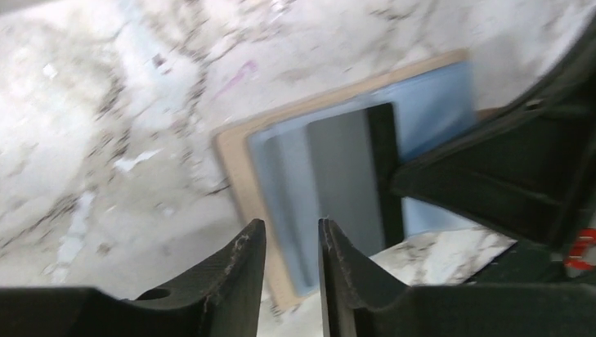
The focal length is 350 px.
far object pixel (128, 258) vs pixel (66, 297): Pixel (128, 258).
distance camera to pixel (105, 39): 0.143 m.
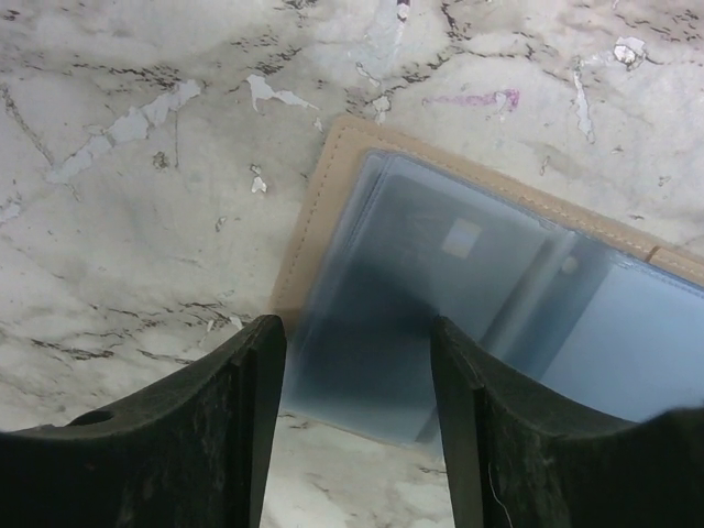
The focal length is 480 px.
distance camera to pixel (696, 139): 0.128 m.
